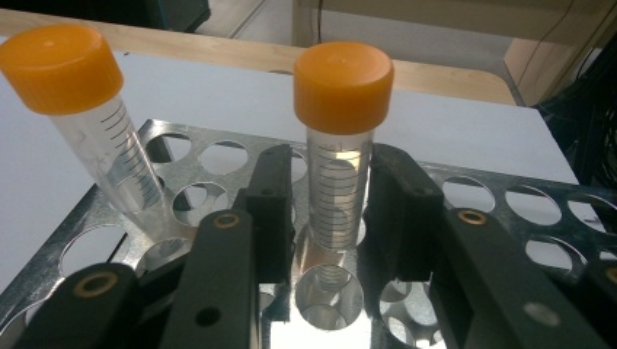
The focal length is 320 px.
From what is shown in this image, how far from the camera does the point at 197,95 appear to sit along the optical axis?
0.274 metres

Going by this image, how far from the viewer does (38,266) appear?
90 mm

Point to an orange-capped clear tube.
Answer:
[338,175]

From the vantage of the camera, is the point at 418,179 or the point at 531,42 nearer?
the point at 418,179

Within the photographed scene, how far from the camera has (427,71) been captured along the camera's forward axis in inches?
14.30

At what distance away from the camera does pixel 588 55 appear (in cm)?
120.7

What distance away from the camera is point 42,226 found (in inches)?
7.12

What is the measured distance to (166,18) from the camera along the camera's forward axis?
144.2 centimetres

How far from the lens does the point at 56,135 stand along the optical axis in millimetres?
232

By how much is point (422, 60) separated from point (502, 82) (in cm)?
157.3

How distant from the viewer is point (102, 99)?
7.2cm

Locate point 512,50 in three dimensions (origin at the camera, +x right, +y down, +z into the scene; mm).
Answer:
(1134, -689, 1740)

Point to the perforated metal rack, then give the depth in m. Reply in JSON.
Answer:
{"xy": [501, 198], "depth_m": 0.117}

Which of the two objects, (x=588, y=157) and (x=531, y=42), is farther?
(x=531, y=42)

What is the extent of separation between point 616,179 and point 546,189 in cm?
133.7

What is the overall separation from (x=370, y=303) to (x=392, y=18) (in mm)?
1444

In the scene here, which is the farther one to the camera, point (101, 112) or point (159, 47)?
point (159, 47)

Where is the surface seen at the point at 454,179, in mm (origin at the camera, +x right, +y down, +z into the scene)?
(58, 2, 124)

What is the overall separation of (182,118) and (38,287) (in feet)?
0.606
